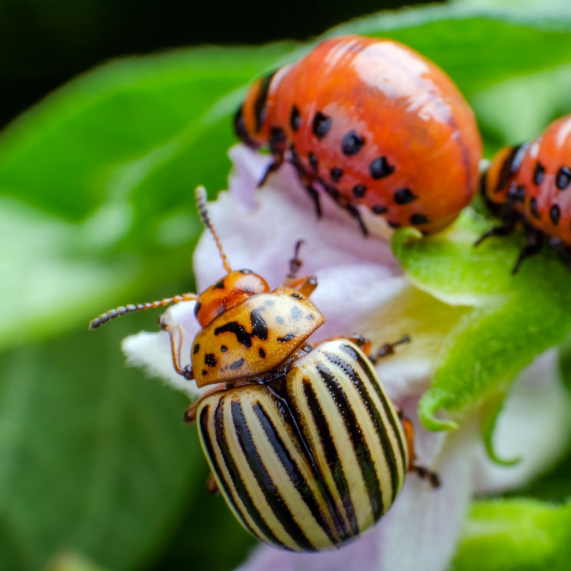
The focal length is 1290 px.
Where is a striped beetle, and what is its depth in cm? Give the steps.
Pixel: (289, 411)
Edge pixels: (197, 189), (362, 532)
Span in the image = √((362 - 197)² + (532 - 189)²) = 381 px
Real span ≈ 1.3 cm
Depth = focal length × real span / span in the image = 1290 × 1.3 / 381 = 4.4 cm
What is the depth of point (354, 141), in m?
0.045
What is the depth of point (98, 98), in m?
0.062
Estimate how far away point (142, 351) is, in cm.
4.3
